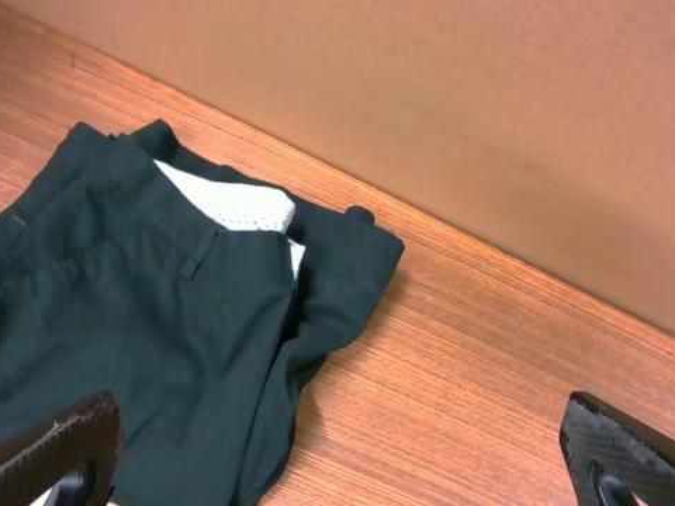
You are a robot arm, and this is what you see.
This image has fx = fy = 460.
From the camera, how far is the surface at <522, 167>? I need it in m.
0.354m
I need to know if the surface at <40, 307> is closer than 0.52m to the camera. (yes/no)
Yes
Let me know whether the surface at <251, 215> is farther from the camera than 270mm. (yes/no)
Yes
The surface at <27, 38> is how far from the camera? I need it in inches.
19.2in
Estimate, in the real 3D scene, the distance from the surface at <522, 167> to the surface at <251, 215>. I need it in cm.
21.8cm
